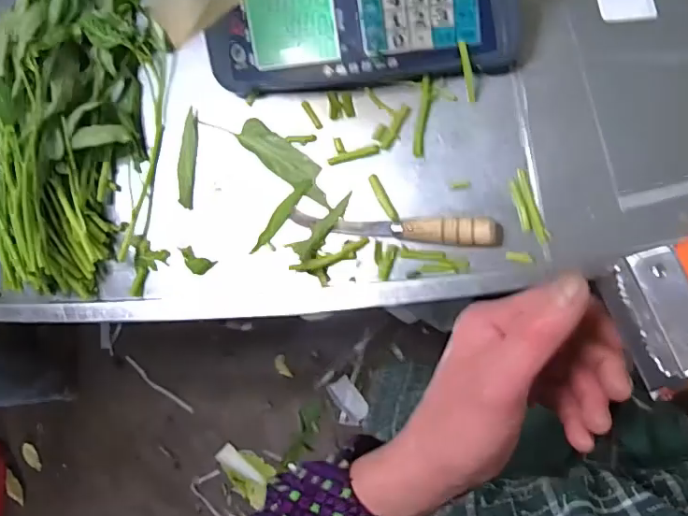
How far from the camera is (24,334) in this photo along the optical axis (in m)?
1.573

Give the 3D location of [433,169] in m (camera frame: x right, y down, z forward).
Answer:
(0.086, -0.086, 0.546)

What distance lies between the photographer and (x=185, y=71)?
24.53 inches

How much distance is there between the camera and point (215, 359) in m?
1.458

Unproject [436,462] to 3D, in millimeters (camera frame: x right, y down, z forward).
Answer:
(36, 92, 244)

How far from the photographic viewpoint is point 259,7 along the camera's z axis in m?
0.524

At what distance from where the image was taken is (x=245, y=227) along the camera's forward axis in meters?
0.586

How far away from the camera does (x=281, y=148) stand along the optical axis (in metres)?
0.578

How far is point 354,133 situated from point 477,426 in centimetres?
39.1

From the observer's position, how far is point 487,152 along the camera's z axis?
537 mm

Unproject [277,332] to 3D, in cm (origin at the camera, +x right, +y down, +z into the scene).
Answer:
(-17.3, 18.7, 143.8)

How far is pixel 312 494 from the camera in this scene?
28.3cm

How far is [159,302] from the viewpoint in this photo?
23.32 inches
